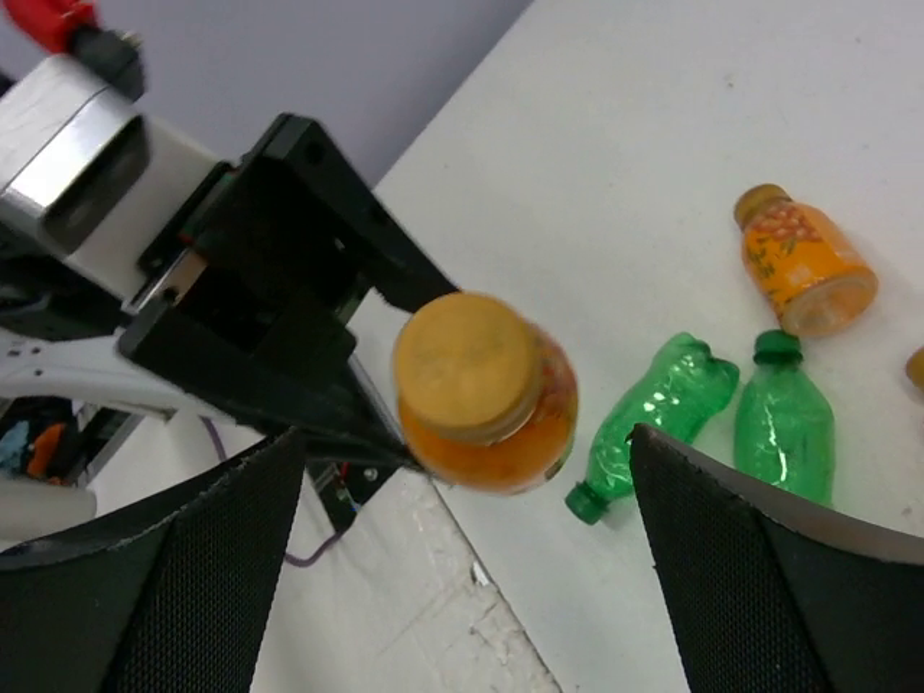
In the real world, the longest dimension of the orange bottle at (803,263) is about 12 centimeters.
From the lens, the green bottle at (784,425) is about 37 centimeters away.
